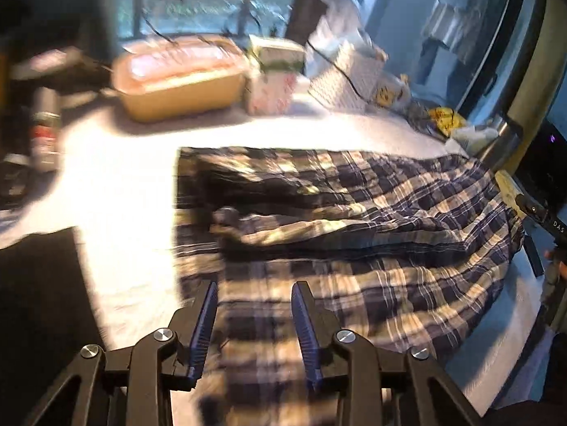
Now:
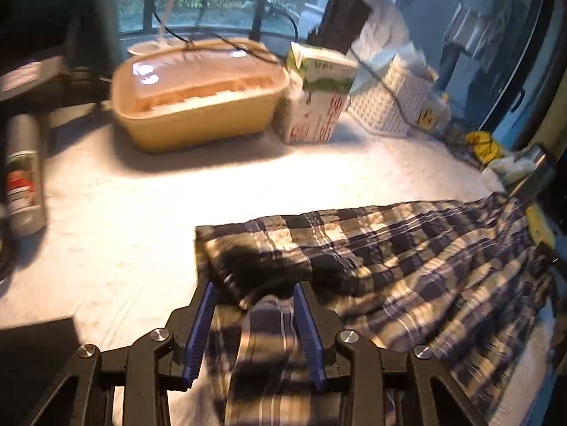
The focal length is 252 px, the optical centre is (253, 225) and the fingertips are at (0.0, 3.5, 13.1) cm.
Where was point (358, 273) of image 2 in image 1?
[307, 191]
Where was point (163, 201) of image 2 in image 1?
[151, 152]
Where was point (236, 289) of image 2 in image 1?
[206, 195]
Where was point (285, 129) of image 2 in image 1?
[248, 103]
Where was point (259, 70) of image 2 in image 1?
[226, 58]
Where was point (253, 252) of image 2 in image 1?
[215, 170]
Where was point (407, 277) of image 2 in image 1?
[358, 203]
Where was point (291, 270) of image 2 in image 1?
[248, 186]
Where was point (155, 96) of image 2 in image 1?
[146, 78]
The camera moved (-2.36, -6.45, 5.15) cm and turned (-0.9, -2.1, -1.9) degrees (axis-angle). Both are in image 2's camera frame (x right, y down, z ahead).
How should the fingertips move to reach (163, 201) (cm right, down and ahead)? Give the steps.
In image 1: (151, 152)
Lens distortion: too large to triangulate
Estimated depth ≈ 19.1 cm
Right of the camera ≈ -7.2 cm
Down from the camera ≈ -1.9 cm
Offset = (right, down, depth) - fingertips = (-7.2, -1.9, 19.1) - (0.0, 3.5, 13.1) = (-7.2, -5.4, 6.0) cm
Between the fingers? no
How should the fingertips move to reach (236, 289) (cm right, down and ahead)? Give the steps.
In image 1: (206, 195)
Lens distortion: small
Without the rotation = (206, 195) rotated by (0.9, 2.1, 1.9) degrees = (216, 190)
Shift in y = 190 - 289 = -99 px
Pixels from centre = 190 - 225 = -35 px
Depth = (focal length * move down - pixels from centre * move ahead) / shift = (252 * (-6.45) - (-35) * 5.15) / (-99) = (-1625.4 - (-180.25)) / (-99) = -1445.15 / (-99) = 14.6 cm
Right of the camera = (x - centre x) * depth / focal length = (236 - 253) * 14.6 / 252 = -1.0 cm
Down from the camera = (y - centre y) * depth / focal length = (289 - 225) * 14.6 / 252 = 3.7 cm
Offset = (right, down, depth) - fingertips = (-1.0, 3.7, 14.6) - (0.0, 3.5, 13.1) = (-1.0, 0.2, 1.5) cm
Between the fingers? maybe
